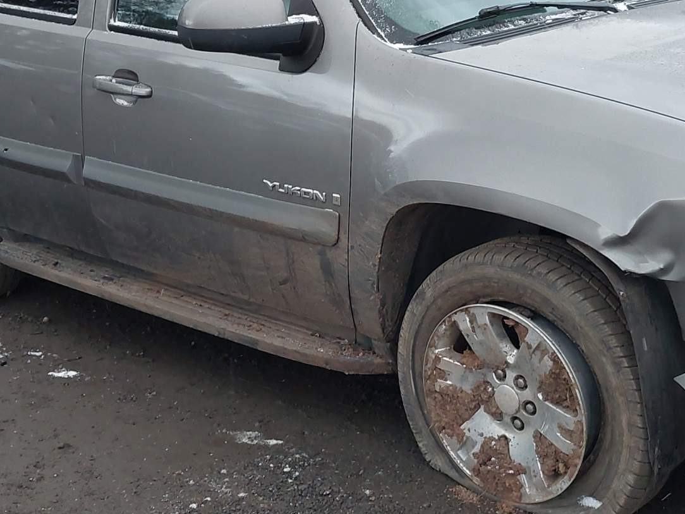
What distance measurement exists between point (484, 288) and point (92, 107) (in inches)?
67.3

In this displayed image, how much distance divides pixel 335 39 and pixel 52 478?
1.63 meters

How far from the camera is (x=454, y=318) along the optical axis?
11.3ft

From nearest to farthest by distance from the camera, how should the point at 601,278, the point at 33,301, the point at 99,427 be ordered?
the point at 601,278 → the point at 99,427 → the point at 33,301

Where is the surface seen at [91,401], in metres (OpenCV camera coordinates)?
(-0.90, 0.51, 4.43)

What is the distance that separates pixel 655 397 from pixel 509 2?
4.68ft

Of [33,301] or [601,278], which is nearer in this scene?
[601,278]

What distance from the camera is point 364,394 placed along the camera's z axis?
175 inches

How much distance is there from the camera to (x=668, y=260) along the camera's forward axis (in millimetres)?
2913

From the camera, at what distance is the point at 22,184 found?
15.5ft

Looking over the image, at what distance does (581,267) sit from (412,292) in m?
0.68

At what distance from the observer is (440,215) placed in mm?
3567

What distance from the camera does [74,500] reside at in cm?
371

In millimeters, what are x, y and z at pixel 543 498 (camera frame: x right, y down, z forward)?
(569, 677, 3398)

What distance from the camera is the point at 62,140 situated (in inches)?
176

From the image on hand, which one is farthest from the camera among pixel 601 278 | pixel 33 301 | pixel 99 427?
pixel 33 301

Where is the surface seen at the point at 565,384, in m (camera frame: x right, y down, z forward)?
(0.60, 0.34, 3.24)

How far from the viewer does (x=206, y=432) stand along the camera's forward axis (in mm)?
4147

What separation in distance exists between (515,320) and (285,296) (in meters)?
0.91

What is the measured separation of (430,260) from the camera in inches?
146

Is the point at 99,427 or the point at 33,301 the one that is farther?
the point at 33,301

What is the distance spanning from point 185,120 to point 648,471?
6.11 ft

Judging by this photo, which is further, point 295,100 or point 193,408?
point 193,408
